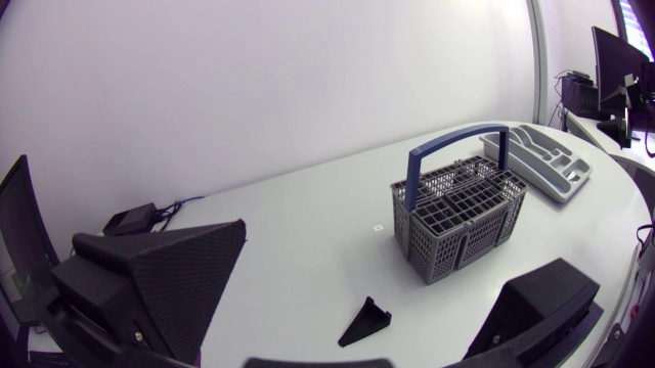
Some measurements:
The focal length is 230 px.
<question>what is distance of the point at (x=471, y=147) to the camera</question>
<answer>The distance between the lens and the point at (x=471, y=147) is 666 millimetres.</answer>
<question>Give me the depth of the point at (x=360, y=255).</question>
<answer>The z-distance from the camera to the point at (x=360, y=255) is 409 millimetres.</answer>
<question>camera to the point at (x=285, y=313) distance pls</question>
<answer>Measured from the camera, the point at (x=285, y=313) is 325 millimetres away.</answer>
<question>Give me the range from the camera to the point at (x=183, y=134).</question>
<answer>The point at (x=183, y=134) sits 667 millimetres from the camera.</answer>
